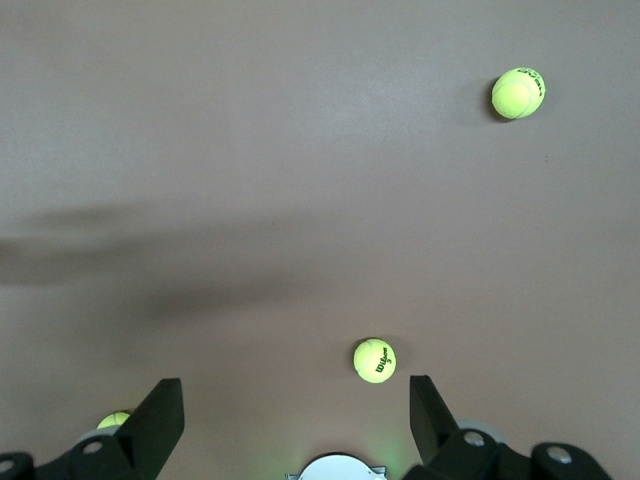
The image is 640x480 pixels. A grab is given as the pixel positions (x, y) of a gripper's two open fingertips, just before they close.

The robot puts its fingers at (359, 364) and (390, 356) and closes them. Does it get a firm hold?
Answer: No

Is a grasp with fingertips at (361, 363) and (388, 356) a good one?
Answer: No

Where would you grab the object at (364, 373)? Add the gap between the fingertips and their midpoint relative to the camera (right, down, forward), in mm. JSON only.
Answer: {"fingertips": [[348, 362], [399, 351]], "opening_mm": 86, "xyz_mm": [84, 191, 638]}

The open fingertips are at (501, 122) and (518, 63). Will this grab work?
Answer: Yes

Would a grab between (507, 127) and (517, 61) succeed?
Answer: Yes

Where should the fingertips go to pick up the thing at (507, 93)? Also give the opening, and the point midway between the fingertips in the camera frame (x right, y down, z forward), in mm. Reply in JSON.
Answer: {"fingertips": [[509, 63], [520, 125]], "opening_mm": 85, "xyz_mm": [269, -205, 537]}

